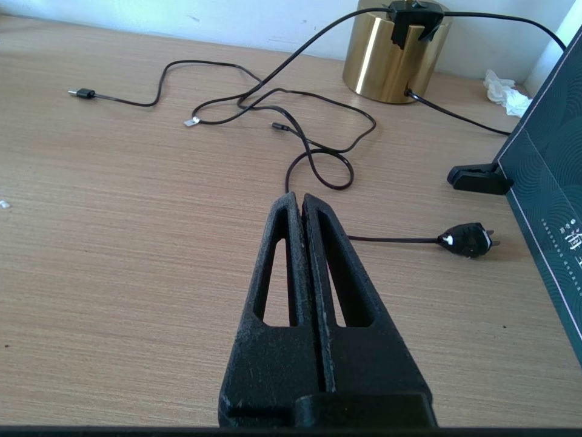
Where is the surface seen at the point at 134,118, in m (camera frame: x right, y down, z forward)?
(-0.183, -0.117, 0.447)

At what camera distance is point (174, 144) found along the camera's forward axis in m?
0.424

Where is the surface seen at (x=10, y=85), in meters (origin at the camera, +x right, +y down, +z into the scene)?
(-0.348, -0.165, 0.460)

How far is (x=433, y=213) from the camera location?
1.333 feet

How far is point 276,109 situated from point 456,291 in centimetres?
29.3

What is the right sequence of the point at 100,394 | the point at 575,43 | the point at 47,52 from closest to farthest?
the point at 100,394
the point at 575,43
the point at 47,52

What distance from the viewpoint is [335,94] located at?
538mm

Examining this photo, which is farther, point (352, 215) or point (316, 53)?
point (316, 53)

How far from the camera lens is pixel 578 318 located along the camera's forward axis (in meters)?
0.322

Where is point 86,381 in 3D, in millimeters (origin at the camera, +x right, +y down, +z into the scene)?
(-135, 108, 249)

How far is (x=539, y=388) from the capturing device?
0.295m

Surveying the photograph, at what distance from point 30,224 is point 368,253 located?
30.1 cm

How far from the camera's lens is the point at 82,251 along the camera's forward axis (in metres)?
0.315

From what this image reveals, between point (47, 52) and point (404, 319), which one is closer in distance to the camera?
point (404, 319)

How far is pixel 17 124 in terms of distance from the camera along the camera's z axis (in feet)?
1.355

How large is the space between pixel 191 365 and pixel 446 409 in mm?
179

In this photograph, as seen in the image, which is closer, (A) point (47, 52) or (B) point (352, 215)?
(B) point (352, 215)

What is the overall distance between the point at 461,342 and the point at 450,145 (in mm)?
265

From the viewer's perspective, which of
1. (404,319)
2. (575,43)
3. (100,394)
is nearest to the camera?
(100,394)

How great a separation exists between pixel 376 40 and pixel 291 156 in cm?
19.1

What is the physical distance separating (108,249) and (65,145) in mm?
157

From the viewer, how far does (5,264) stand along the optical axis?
11.70 inches

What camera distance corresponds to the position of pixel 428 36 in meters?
0.465
